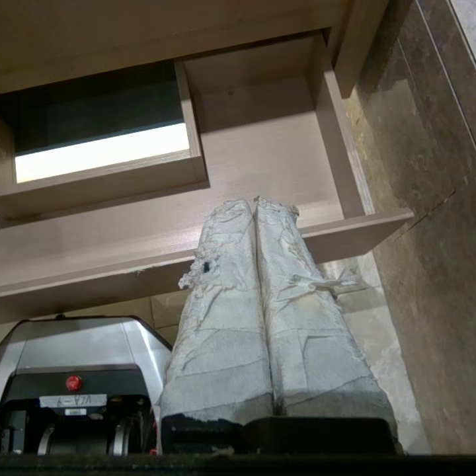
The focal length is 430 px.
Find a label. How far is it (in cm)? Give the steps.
Position in the image: (97, 398)
Edge pixels: (40, 401), (106, 400)
Span in the image = sqrt((106 - 40)^2 + (401 - 400)^2) = 66 px
Real span ≈ 12.3 cm
Distance from the camera = focal length * real span / span in the image = 430 * 12.3 / 66 = 80.1 cm
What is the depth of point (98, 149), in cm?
90.8
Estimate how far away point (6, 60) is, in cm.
64.5
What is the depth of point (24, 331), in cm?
79.1
